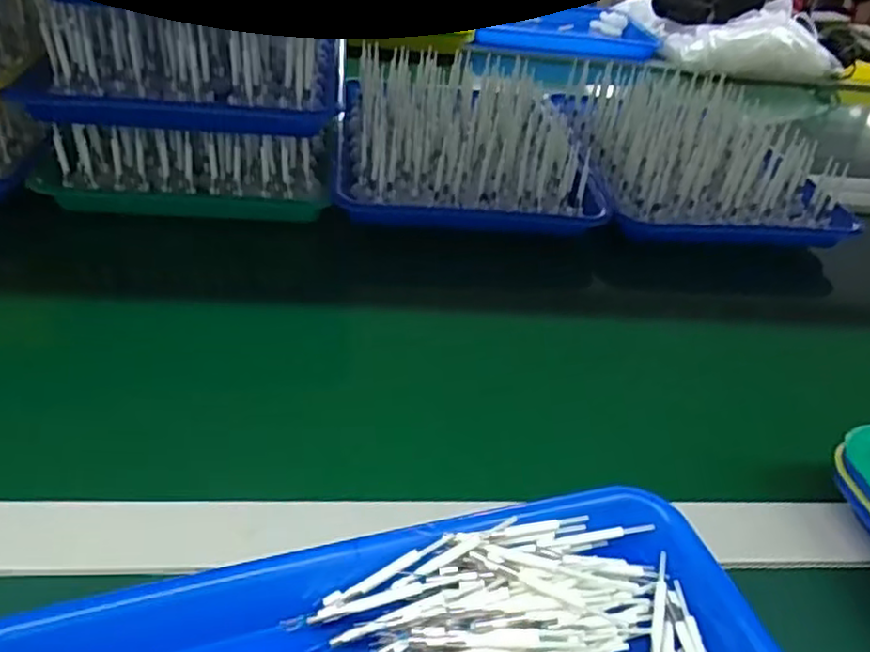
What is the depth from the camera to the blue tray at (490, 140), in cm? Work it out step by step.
Opposite edges: (335, 184), (609, 206)
Real size parallel to the image plane ≈ 27.6 cm
Apparent size = √((609 − 335)² + (206 − 184)²) = 275 px
Focal length ≈ 690 px
Distance from the camera = focal length × real size ÷ apparent size = 690 × 27.6 ÷ 275 = 69.3 cm
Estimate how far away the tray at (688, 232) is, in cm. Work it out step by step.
Opposite edges: (551, 94), (846, 238)
Real size parallel to the image plane ≈ 34.5 cm
Apparent size = √((846 − 551)² + (238 − 94)²) = 328 px
Distance from the camera = focal length × real size ÷ apparent size = 690 × 34.5 ÷ 328 = 72.6 cm
